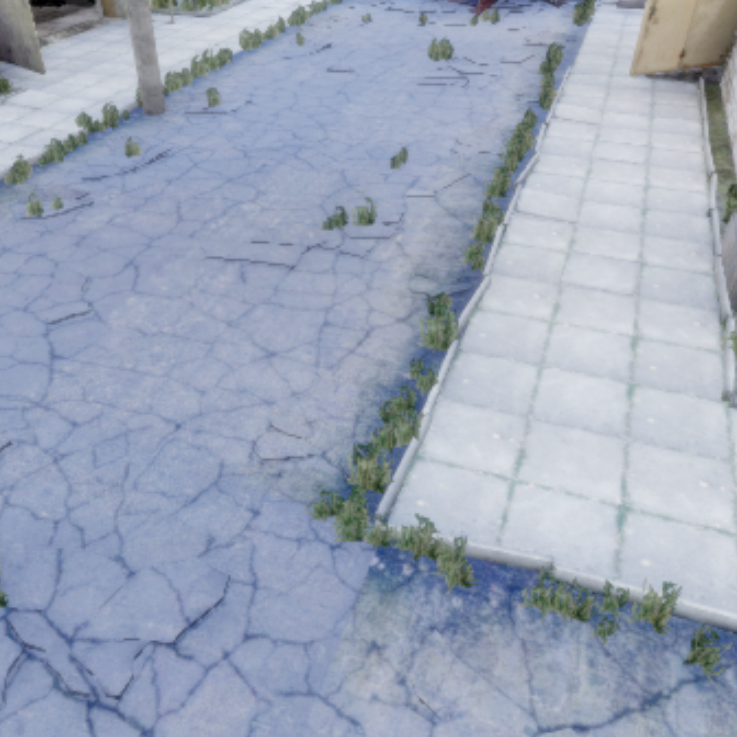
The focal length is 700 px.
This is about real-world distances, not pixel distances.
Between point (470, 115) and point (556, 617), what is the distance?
1268 centimetres

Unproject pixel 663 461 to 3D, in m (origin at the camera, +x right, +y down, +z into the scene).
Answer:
(2.93, 0.96, 7.18)

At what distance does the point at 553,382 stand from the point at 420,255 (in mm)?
3315

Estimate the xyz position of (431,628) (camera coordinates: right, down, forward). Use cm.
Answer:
(48, 209, 554)

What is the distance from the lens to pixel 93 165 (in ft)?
42.8

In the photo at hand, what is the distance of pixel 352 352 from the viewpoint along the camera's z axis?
8.55m

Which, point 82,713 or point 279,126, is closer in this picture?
point 82,713

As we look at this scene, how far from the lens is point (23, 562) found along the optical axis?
5.81 meters

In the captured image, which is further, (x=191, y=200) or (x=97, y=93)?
(x=97, y=93)

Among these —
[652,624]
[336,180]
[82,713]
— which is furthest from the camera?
[336,180]

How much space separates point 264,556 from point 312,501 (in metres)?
0.76

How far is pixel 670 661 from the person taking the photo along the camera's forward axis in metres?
5.40

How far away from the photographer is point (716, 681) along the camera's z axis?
529 cm

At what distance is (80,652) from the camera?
5214mm

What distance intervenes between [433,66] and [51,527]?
53.8 feet

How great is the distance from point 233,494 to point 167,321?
328cm

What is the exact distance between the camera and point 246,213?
38.2 ft

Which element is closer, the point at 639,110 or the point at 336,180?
the point at 336,180

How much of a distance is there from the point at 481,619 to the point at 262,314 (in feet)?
16.5

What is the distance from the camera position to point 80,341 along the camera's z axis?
859 cm

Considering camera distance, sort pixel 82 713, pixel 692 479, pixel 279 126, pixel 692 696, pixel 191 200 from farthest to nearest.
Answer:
1. pixel 279 126
2. pixel 191 200
3. pixel 692 479
4. pixel 692 696
5. pixel 82 713

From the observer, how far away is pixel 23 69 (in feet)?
60.9

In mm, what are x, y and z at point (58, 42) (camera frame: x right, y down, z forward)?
(-9298, -9639, 20888)
